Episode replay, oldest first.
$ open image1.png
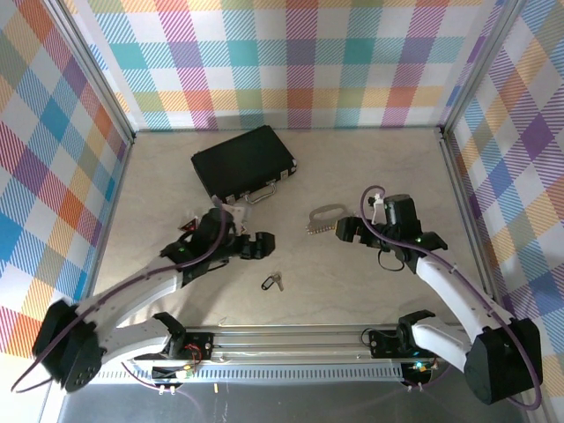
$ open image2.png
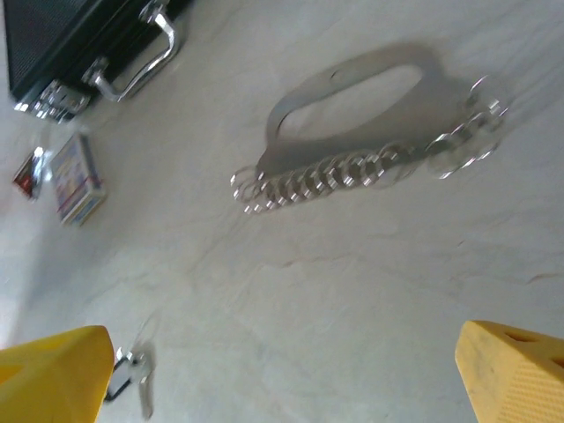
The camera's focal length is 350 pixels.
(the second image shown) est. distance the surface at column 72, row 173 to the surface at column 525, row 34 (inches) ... 15.7
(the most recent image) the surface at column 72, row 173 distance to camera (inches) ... 14.4
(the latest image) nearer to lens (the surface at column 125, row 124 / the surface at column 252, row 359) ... surface at column 252, row 359
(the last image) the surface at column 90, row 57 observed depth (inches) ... 13.5
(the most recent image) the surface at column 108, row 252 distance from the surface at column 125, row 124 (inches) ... 5.2
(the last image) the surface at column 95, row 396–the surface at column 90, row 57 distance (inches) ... 14.0
